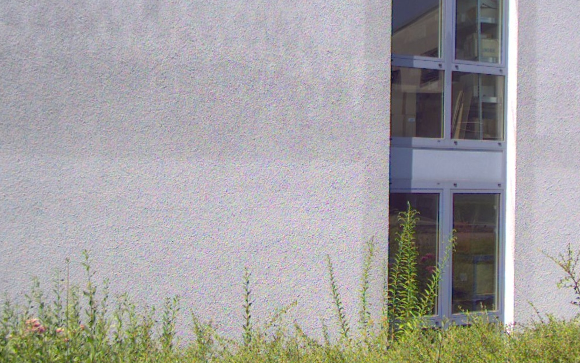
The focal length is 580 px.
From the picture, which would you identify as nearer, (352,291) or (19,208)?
(19,208)

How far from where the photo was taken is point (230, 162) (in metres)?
6.40

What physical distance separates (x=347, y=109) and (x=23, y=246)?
12.5ft

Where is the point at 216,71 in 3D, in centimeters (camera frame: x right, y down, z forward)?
(-80, -116, 634)

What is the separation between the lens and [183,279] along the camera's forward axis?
20.4 ft

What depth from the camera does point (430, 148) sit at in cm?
750

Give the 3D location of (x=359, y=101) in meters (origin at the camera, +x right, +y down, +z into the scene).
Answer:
(0.82, -0.92, 6.95)

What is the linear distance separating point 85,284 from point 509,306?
541 centimetres

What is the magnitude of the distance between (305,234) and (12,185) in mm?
3143

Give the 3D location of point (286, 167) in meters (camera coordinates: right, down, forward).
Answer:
(-0.04, -0.15, 6.64)

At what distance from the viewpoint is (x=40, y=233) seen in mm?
5702

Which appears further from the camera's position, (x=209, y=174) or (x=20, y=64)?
(x=209, y=174)

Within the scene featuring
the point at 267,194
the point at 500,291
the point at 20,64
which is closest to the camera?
the point at 20,64

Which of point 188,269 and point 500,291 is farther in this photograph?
point 500,291

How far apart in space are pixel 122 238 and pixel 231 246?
119cm

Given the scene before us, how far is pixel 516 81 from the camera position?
776cm

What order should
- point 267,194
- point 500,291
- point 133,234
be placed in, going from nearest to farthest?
point 133,234
point 267,194
point 500,291

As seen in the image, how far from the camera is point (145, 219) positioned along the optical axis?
607 centimetres

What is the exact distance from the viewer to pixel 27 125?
5662 millimetres

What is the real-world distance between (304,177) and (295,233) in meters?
0.63

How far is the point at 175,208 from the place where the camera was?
243 inches

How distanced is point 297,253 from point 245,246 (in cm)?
63

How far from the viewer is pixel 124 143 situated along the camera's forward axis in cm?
602
